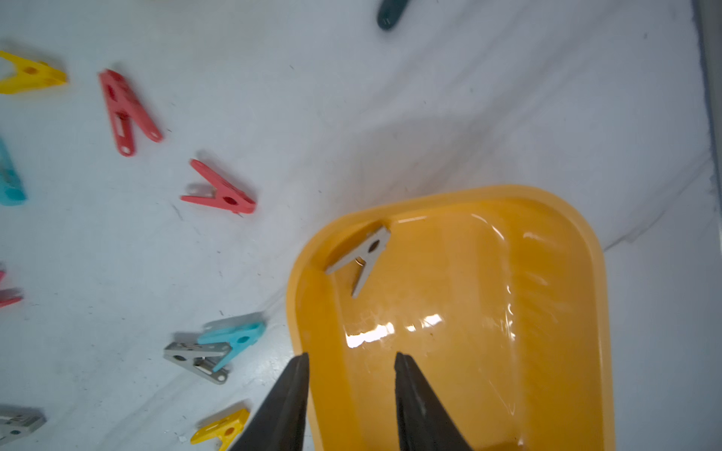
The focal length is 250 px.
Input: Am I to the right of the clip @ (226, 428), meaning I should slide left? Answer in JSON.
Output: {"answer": true}
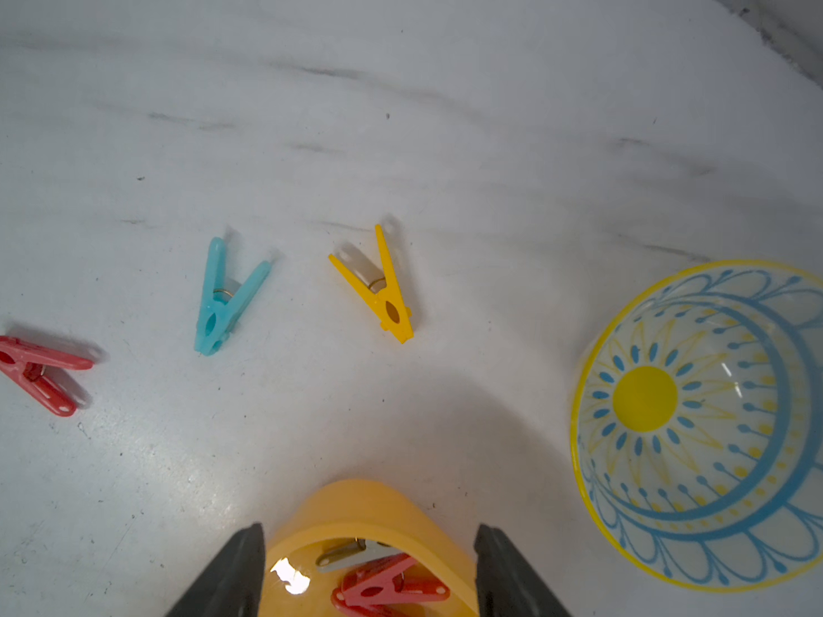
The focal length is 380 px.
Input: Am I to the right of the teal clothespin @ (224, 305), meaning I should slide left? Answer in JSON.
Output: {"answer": true}
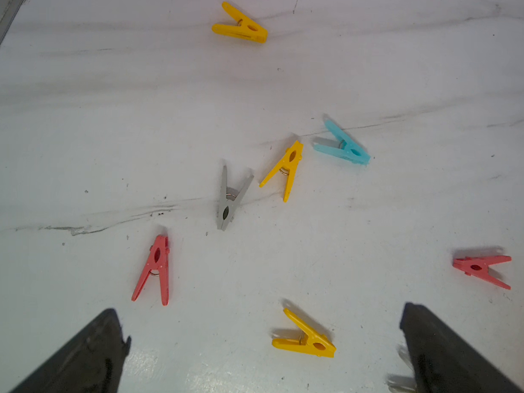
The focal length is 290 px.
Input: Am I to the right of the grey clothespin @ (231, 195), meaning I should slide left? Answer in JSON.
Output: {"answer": true}
